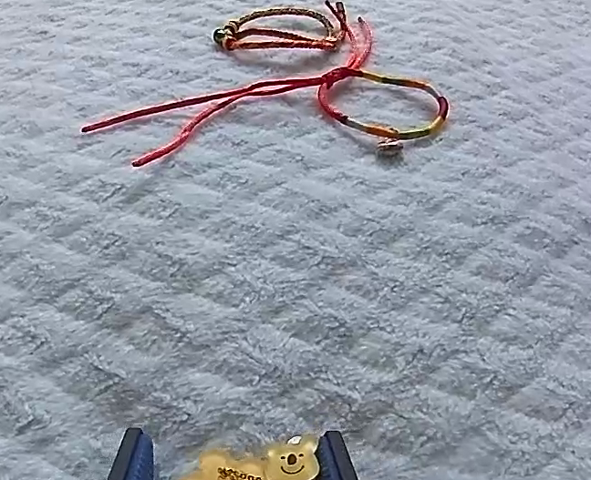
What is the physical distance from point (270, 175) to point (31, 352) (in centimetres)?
9.2

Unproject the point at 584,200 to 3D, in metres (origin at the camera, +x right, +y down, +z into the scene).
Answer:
(0.106, -0.018, 0.187)

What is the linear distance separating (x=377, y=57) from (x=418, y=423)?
17.9cm

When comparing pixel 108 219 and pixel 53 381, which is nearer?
pixel 53 381

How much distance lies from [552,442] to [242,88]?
16.5cm

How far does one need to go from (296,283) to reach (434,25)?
0.670 feet

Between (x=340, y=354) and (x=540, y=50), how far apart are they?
24.2 cm

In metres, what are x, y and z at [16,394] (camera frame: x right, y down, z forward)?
(-0.065, 0.035, 0.115)

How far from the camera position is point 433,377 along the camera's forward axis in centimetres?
13.0

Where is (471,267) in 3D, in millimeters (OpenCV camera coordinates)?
(51, 7, 157)

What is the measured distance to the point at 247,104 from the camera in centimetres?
20.9

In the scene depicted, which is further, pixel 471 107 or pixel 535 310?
pixel 471 107

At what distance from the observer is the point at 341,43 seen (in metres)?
0.258

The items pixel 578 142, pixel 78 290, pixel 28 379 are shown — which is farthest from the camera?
pixel 578 142

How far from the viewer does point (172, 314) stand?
0.448 feet

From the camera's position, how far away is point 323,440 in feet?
0.363

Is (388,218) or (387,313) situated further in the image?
(388,218)

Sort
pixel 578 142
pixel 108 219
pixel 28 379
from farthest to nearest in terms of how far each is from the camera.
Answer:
pixel 578 142
pixel 108 219
pixel 28 379

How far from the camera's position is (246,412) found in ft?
0.391

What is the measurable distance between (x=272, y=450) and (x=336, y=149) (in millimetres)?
111

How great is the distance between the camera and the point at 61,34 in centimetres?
25.9

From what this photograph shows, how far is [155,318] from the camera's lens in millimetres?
135

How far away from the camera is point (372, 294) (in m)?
0.147
